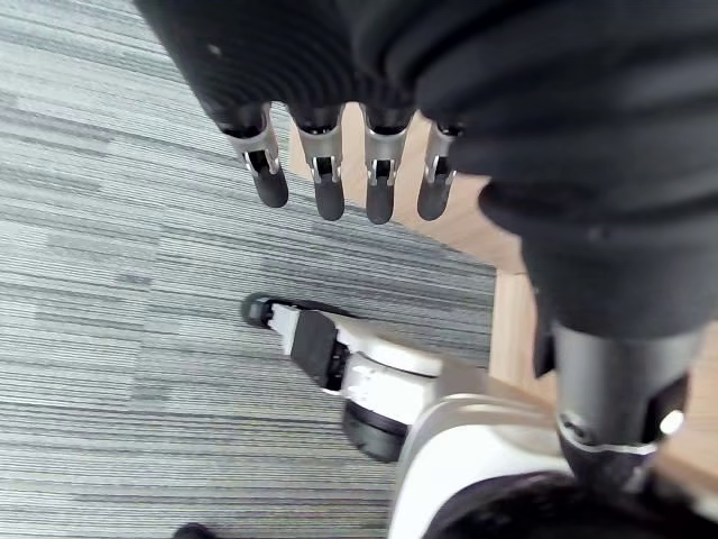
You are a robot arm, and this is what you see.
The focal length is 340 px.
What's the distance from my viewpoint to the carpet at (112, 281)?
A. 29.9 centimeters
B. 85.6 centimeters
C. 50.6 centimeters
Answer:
C
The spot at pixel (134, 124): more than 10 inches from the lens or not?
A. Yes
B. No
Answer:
A
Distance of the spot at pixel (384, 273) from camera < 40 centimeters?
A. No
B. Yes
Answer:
A
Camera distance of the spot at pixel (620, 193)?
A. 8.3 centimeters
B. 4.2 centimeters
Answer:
B
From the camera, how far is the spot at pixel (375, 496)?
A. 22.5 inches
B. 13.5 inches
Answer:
A
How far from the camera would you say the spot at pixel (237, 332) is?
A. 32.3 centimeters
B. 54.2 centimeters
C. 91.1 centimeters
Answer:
B
